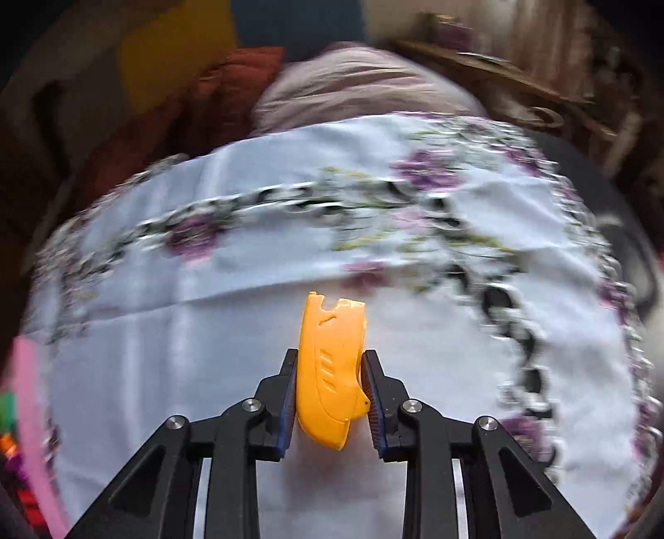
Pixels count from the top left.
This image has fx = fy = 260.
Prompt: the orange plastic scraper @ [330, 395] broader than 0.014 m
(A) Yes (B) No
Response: (A)

